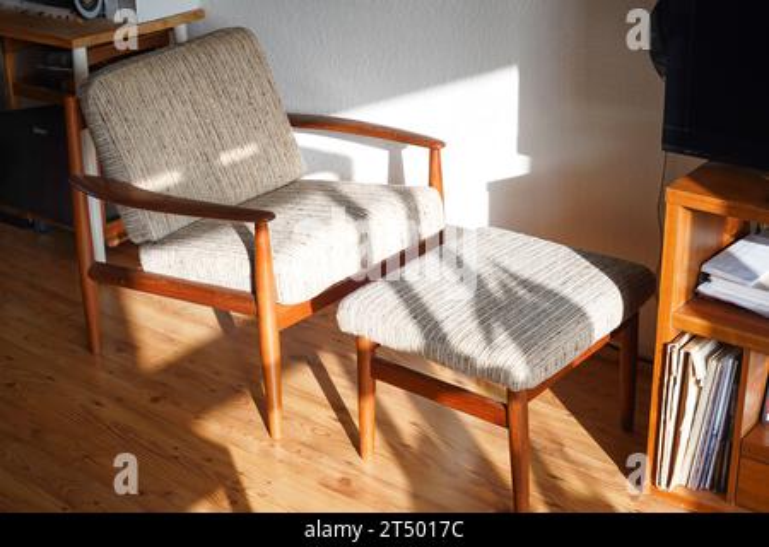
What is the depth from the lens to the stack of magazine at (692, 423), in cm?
226.8
